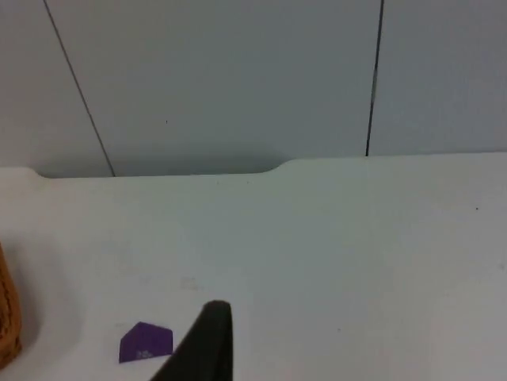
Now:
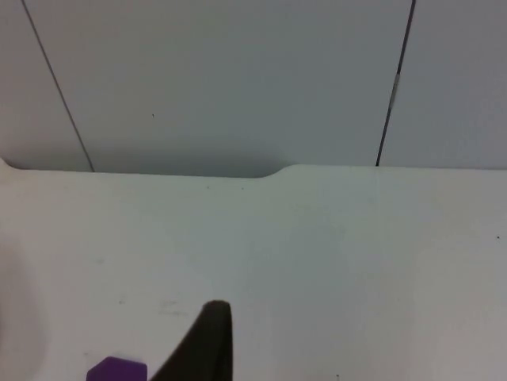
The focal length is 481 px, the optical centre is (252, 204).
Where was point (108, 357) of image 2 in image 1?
[138, 323]
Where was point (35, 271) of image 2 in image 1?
[69, 261]
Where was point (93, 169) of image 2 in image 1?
[113, 174]
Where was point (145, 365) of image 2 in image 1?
[171, 331]
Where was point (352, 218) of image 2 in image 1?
[346, 201]
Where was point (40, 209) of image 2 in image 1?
[69, 210]
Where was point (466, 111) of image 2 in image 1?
[439, 100]
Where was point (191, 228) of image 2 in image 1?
[203, 218]
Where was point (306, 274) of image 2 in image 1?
[307, 249]
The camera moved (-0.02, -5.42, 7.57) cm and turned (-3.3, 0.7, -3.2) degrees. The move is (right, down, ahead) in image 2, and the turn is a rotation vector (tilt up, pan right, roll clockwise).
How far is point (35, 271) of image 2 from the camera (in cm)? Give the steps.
In image 1: (69, 261)
Lens distortion: small
Without the rotation = (69, 261) rotated by (3.3, -0.7, 3.2) degrees = (61, 223)
Disparity in y = 223 − 271 = -48 px
Pixels from centre = 223 − 204 = 19 px
Depth = (focal length × move down − pixels from centre × move ahead) / disparity = (481 × (-5.42) − 19 × 7.57) / (-48) = (-2607.02 − 143.83) / (-48) = -2750.85 / (-48) = 57.3 cm
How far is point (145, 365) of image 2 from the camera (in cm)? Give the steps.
In image 1: (171, 331)
Lens distortion: small
Without the rotation = (171, 331) rotated by (3.3, -0.7, 3.2) degrees = (160, 297)
Disparity in y = 297 − 365 = -68 px
Pixels from centre = 297 − 204 = 93 px
Depth = (focal length × move down − pixels from centre × move ahead) / disparity = (481 × (-5.42) − 93 × 7.57) / (-68) = (-2607.02 − 704.01) / (-68) = -3311.03 / (-68) = 48.7 cm
